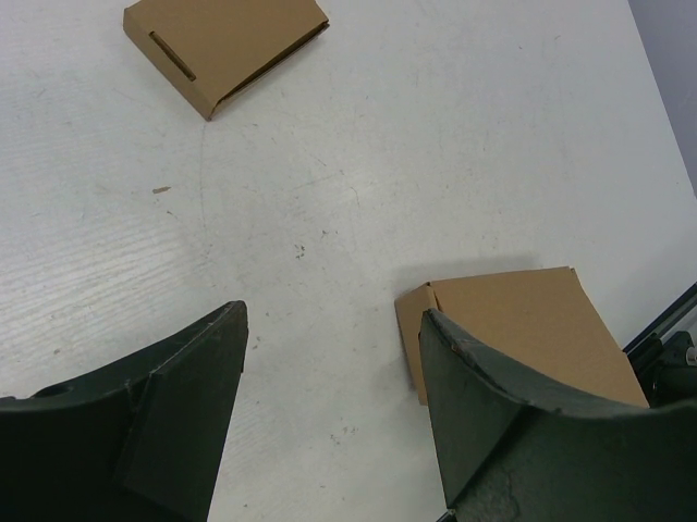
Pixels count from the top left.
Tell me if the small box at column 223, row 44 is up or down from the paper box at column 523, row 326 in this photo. up
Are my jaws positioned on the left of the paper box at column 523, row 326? yes
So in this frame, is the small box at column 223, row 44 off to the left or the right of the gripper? left
